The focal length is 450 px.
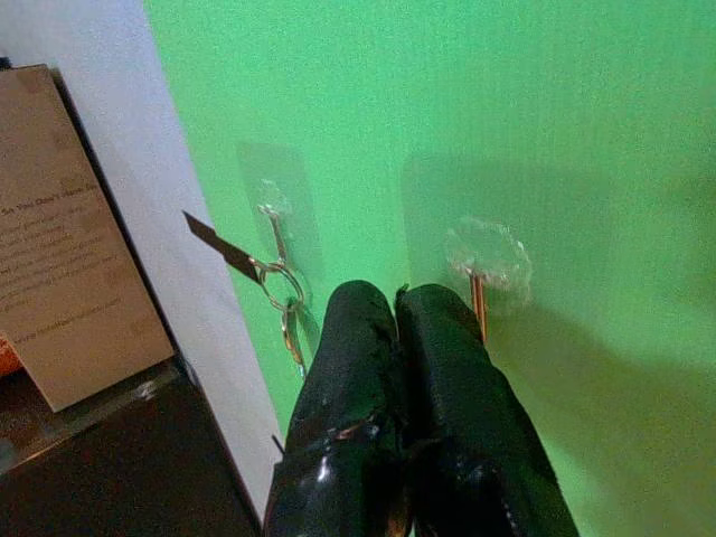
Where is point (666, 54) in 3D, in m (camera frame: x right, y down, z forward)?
(0.046, -0.031, 0.066)

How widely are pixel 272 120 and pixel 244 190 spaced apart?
0.168 ft

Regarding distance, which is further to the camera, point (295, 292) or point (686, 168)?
point (295, 292)

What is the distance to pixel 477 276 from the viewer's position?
11.0 centimetres

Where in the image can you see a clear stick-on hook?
(481,261)

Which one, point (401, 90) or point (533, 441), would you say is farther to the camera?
point (401, 90)

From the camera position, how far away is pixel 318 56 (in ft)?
0.417

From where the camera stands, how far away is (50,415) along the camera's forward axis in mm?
569

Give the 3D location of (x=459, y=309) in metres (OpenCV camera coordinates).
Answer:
(0.021, 0.010, 0.093)

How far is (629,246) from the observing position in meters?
0.081

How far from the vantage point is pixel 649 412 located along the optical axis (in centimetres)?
9.0

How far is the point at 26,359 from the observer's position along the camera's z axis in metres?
0.530

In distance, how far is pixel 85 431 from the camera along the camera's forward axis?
546 mm

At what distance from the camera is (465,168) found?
4.02 inches

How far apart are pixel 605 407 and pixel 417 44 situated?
90mm

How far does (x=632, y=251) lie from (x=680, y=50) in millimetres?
33

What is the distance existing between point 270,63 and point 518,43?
9.2 cm

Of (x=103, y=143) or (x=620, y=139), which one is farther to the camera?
(x=103, y=143)
